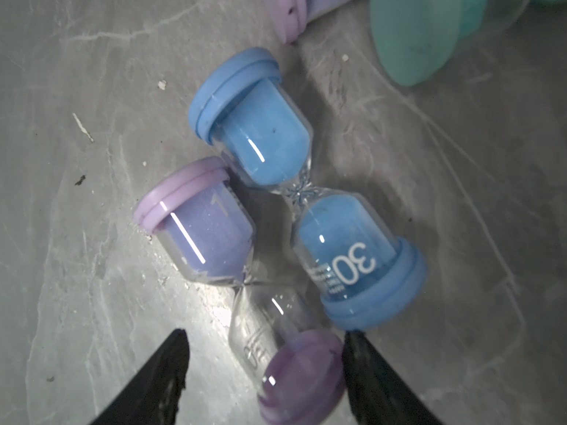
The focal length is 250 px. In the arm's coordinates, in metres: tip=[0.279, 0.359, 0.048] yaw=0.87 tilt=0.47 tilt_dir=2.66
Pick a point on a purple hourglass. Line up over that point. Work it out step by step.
Purple hourglass: pixel (237, 273)
Where the gripper would land: (266, 342)
Gap right in the image ≈ -0.013 m
Gap up in the image ≈ 0.023 m
Image right, in the arm's axes = (cos(yaw), sin(yaw)) = (cos(0.87), sin(0.87)) = (0.645, 0.764)
Image up, in the arm's axes = (-sin(yaw), cos(yaw)) = (-0.764, 0.645)
Move = gap right · image right + gap up · image up = -0.013 · (0.645, 0.764) + 0.023 · (-0.764, 0.645) = (-0.026, 0.005) m
Goal = tip + move = (0.279, 0.359) + (-0.026, 0.005) = (0.253, 0.364) m
Distance to move = √((-0.026)² + 0.005²) = 0.026 m
Lined up before moving (within 0.02 m)? 0.026 ≥ 0.02, so no
